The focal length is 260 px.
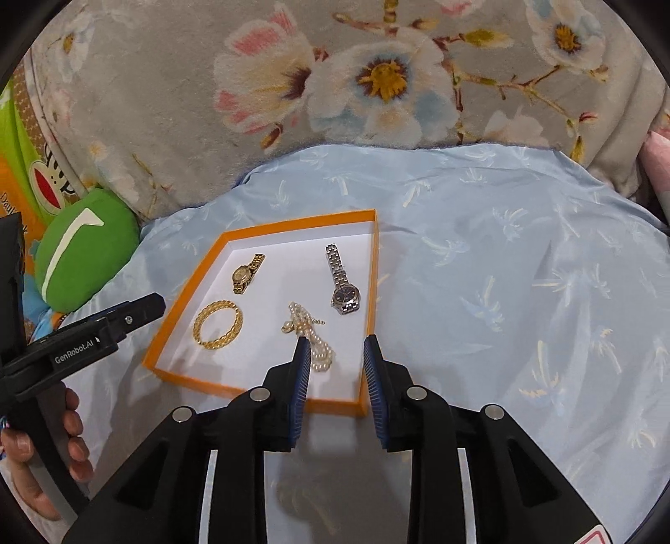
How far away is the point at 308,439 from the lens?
149mm

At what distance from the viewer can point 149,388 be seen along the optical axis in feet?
0.648

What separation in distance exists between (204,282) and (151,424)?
178 millimetres

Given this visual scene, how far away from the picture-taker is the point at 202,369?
0.209 meters

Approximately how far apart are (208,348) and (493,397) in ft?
0.803

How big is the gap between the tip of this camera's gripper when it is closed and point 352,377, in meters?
0.059

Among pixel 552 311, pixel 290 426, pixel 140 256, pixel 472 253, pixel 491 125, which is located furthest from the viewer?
pixel 140 256

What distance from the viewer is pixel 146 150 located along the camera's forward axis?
0.351 m

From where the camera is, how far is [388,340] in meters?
0.193

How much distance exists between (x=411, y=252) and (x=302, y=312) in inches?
4.78

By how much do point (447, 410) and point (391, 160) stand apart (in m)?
0.333

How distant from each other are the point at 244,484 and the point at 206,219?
44.2 centimetres

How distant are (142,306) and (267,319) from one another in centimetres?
11.9

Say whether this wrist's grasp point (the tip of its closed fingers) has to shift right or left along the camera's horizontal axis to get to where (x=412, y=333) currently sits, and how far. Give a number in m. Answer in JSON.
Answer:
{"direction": "right", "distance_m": 0.058}

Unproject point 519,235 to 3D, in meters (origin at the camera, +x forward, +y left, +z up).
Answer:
(0.215, -0.187, 0.047)

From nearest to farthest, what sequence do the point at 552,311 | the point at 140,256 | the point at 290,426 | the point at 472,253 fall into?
the point at 290,426
the point at 552,311
the point at 472,253
the point at 140,256

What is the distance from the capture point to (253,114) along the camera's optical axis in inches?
12.82

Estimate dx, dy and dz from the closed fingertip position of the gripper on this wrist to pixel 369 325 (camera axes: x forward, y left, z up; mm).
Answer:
(45, -21, 6)

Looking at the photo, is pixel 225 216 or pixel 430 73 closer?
pixel 430 73

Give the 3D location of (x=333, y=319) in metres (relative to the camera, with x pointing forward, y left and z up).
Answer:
(0.219, 0.003, -0.032)

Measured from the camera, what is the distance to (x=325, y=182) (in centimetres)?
32.6

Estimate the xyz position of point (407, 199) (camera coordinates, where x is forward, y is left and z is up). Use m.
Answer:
(0.281, -0.081, 0.094)

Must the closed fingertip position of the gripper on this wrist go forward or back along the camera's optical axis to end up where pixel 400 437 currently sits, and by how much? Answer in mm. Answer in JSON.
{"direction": "back", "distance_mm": 64}

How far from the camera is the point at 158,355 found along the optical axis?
0.675 ft

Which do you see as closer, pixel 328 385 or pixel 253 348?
pixel 328 385

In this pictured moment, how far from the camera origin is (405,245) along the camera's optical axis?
0.262m

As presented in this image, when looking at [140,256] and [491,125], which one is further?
[140,256]
